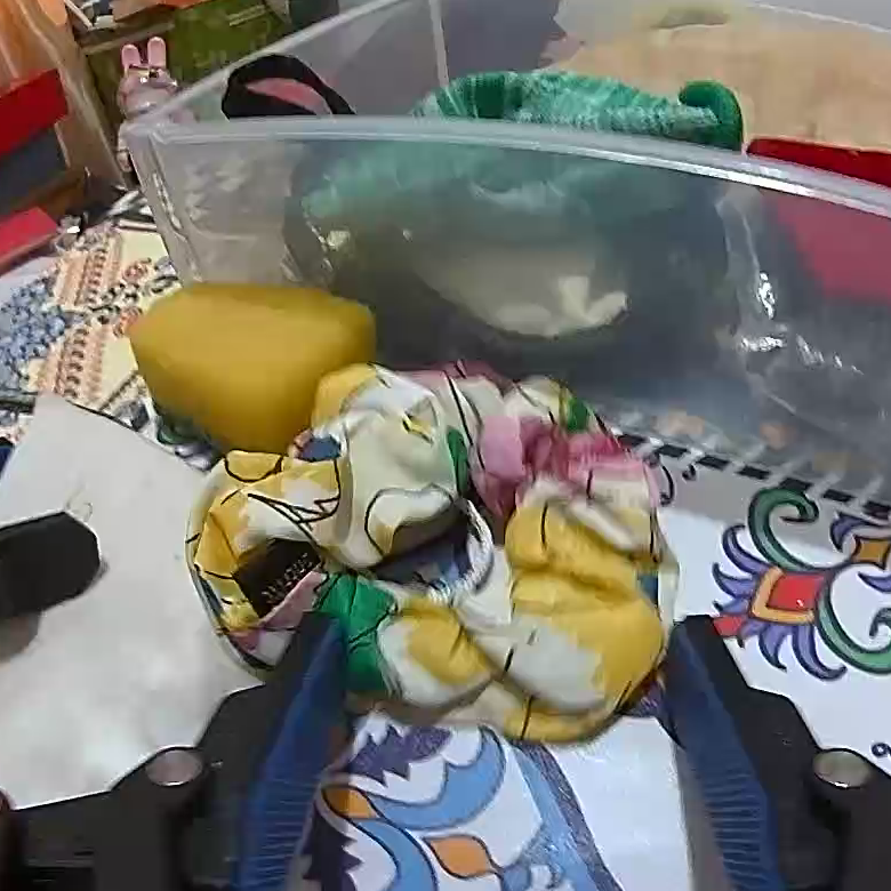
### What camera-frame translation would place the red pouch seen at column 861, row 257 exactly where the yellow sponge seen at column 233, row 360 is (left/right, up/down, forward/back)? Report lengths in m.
0.122 left; 0.011 down; 0.049 forward

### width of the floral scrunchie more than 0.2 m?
nope

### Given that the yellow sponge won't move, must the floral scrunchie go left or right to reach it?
left

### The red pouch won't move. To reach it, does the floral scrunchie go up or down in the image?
up

